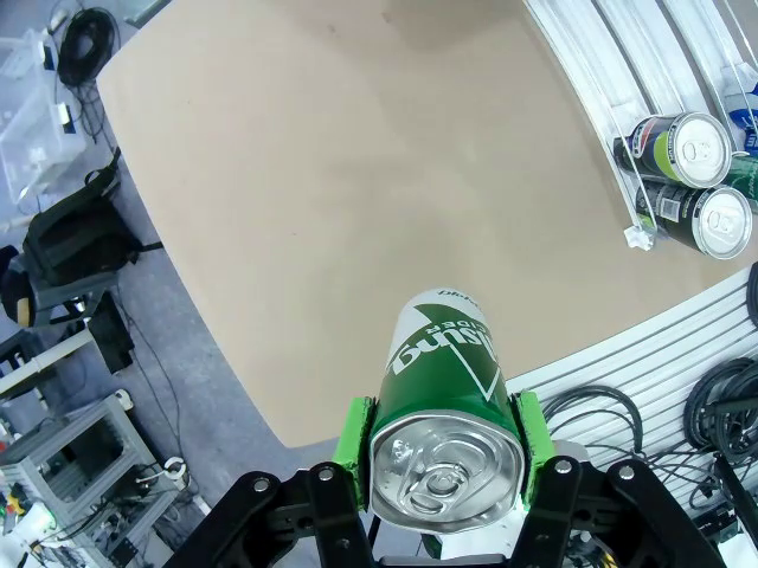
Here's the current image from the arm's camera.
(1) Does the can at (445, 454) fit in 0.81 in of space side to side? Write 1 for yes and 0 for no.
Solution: 0
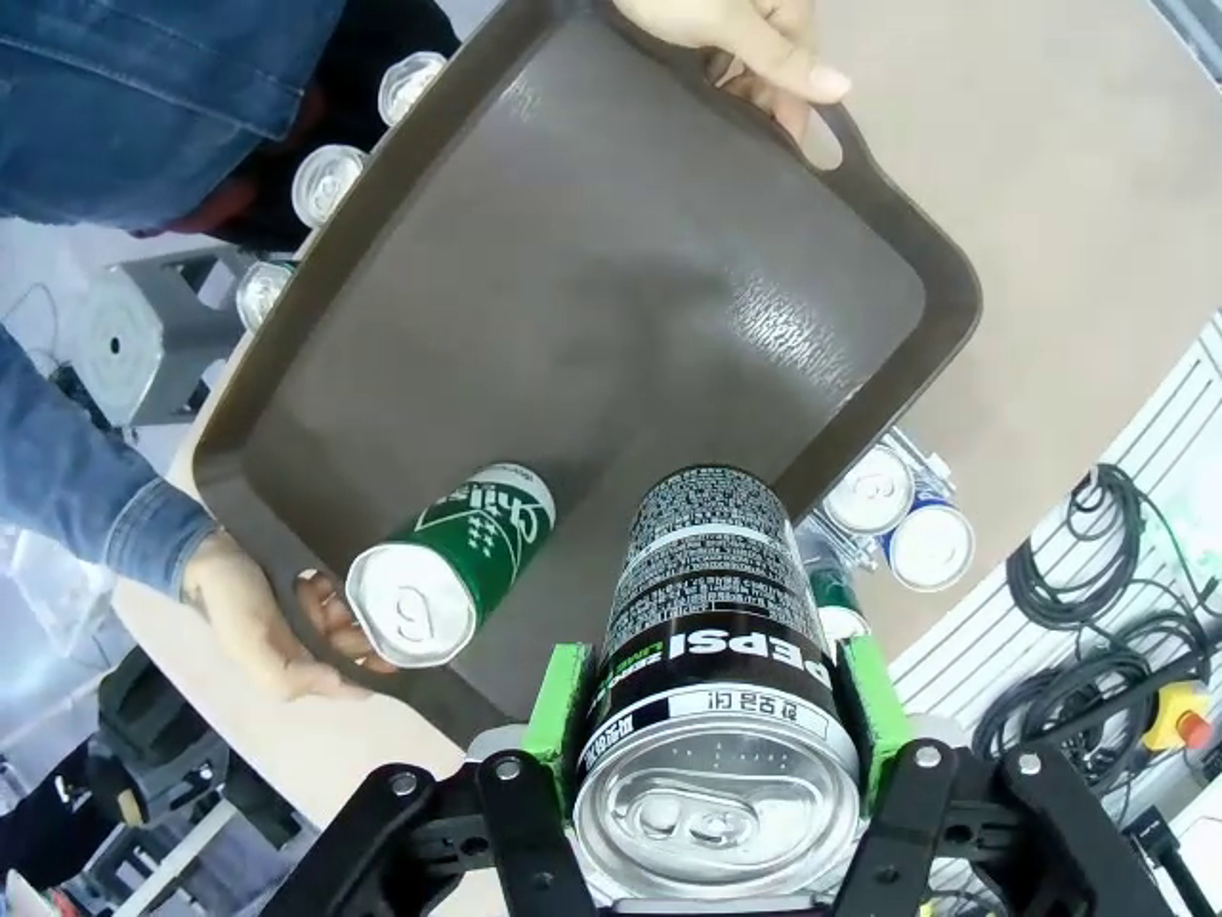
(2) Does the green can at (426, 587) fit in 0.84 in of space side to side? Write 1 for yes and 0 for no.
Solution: 0
